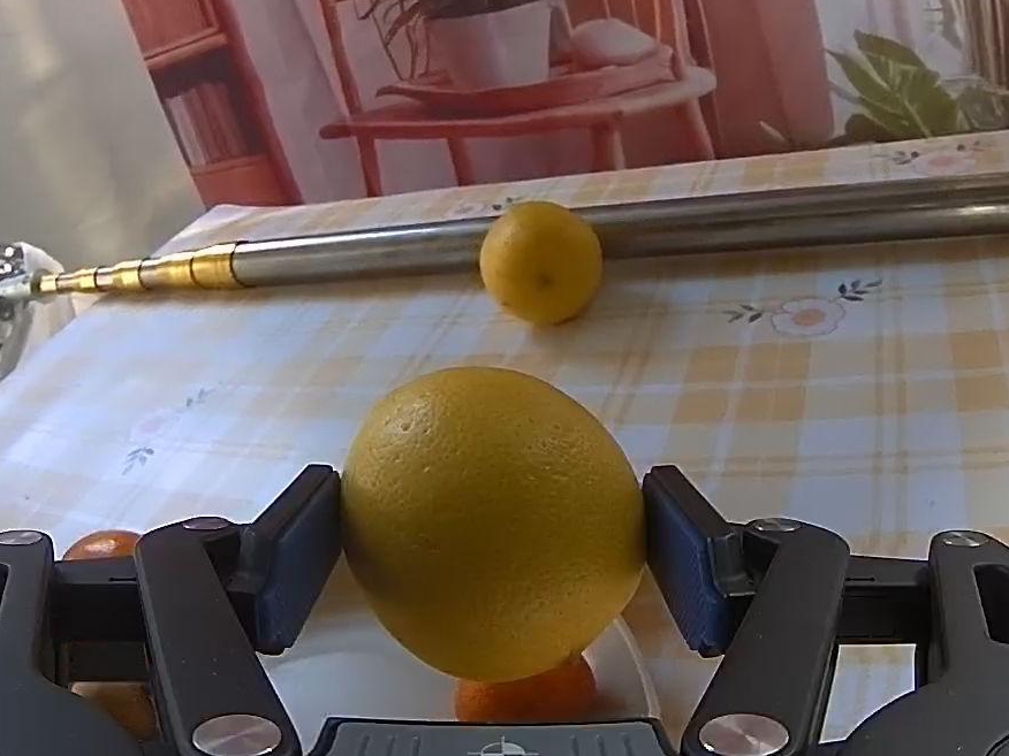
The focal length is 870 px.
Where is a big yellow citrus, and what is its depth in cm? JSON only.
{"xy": [493, 521], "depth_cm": 11.4}
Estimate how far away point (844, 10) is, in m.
0.698
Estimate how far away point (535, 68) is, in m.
0.855
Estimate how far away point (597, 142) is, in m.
0.870
